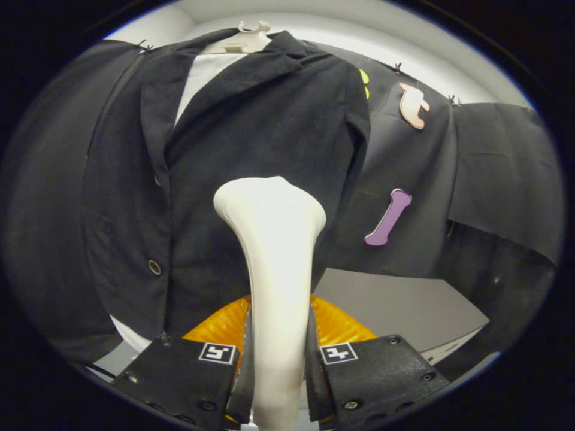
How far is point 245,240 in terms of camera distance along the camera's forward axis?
12.4 centimetres

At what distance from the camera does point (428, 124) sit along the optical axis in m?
0.607

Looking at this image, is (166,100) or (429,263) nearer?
(166,100)

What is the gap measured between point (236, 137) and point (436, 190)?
909 millimetres

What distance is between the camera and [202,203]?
0.201 metres

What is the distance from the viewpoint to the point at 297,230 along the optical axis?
12.7 centimetres

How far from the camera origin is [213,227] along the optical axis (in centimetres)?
20.5

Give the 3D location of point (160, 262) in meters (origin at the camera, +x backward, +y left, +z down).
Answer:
(-0.196, 0.159, 0.067)

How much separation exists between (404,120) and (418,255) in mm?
713

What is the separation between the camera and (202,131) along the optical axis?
0.597ft

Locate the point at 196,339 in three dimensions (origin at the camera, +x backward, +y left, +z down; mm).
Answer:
(-68, 45, 71)

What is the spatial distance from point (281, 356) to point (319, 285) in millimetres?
298

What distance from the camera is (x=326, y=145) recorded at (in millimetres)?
210

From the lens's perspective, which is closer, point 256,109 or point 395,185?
point 256,109

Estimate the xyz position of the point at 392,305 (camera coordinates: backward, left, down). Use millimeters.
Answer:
(-314, -220, 213)

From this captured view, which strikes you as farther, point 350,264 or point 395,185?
point 350,264

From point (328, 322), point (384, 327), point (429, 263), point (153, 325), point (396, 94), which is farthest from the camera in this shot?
point (429, 263)

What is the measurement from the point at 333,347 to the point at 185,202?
0.691 ft

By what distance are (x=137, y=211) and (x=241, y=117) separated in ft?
0.602

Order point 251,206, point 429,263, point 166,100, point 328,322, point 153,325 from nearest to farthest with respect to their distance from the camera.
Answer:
1. point 328,322
2. point 251,206
3. point 166,100
4. point 153,325
5. point 429,263

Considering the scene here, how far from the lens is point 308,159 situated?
0.685 feet

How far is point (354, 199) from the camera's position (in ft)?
2.283

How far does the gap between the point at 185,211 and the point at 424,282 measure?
2.083 feet
